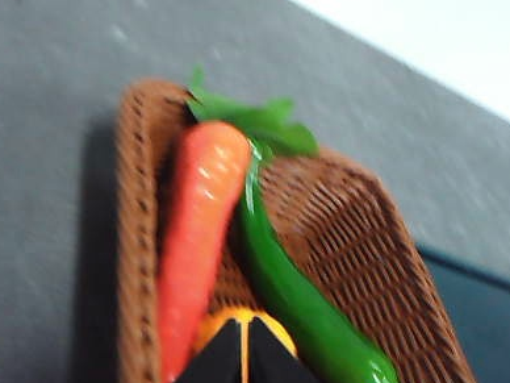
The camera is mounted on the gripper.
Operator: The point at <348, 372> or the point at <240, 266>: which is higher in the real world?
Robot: the point at <348, 372>
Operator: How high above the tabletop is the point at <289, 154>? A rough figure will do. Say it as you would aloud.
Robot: six centimetres
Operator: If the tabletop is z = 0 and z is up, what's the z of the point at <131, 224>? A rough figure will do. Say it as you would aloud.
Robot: six centimetres
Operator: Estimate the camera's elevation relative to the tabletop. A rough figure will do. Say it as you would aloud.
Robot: twenty-three centimetres
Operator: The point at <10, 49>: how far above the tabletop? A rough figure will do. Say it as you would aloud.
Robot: zero centimetres
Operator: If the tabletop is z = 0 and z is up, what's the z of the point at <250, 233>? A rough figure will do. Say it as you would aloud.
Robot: three centimetres
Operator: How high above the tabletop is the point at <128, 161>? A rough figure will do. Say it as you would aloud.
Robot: six centimetres
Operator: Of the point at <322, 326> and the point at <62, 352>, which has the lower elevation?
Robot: the point at <62, 352>
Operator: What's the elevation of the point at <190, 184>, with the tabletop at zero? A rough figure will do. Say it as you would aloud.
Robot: six centimetres
